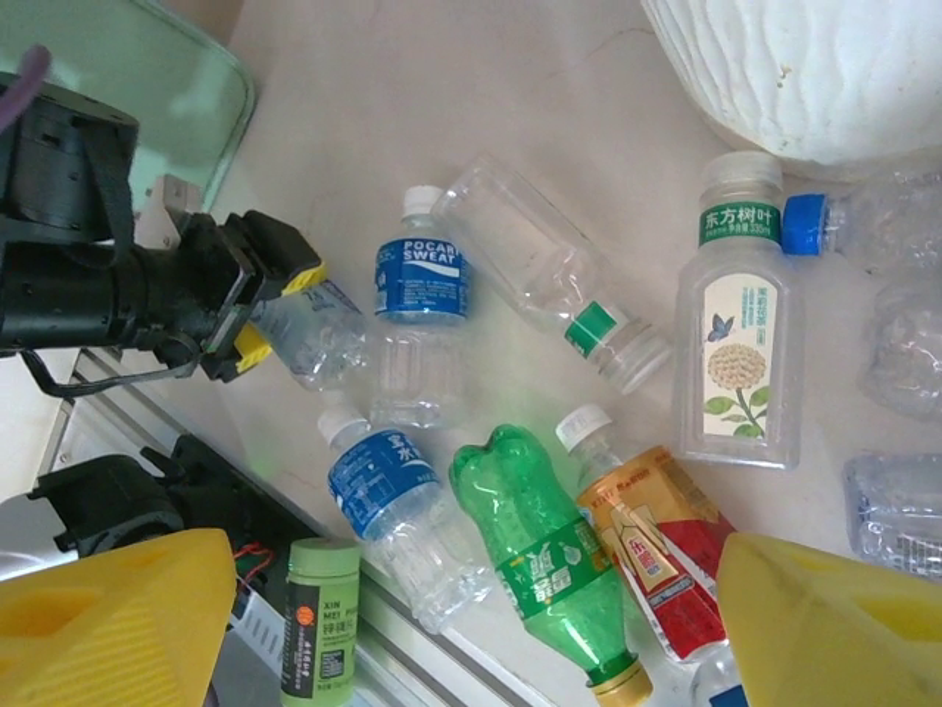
If a robot that mixes up left and right were told to grab the one on the right in this view, which of the green-and-black cylinder at <321, 619> or the green bottle at <545, 560> would it grab?
the green-and-black cylinder
Would you be wrong to say the white ribbed bin at <824, 74> is in neither the centre nor the left of the picture?
no
Suppose a sheet of paper hides the photo's right half. Would most of the white ribbed bin at <824, 74> be hidden?
yes
Would it be wrong to say the green-and-black cylinder at <321, 619> is in the right half of the picture?
yes
